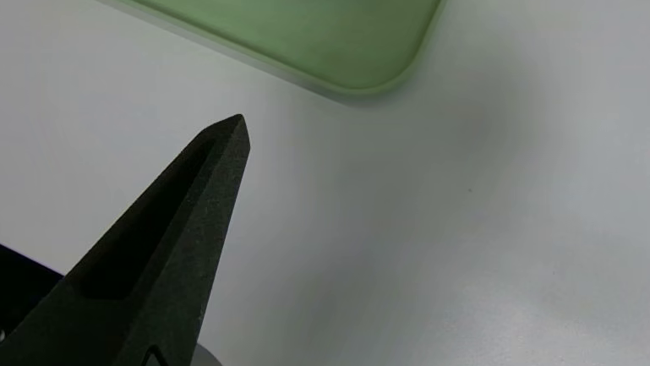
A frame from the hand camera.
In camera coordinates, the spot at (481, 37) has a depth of 271 millimeters.
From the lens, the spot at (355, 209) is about 279 millimeters away.
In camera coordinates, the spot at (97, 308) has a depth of 75 millimeters.
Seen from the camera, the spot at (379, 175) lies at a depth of 277 millimeters.
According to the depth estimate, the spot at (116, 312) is 74 millimeters from the camera.
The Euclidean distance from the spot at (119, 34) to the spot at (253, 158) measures 102 millimeters.
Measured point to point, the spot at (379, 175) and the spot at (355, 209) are 21 millimeters apart.
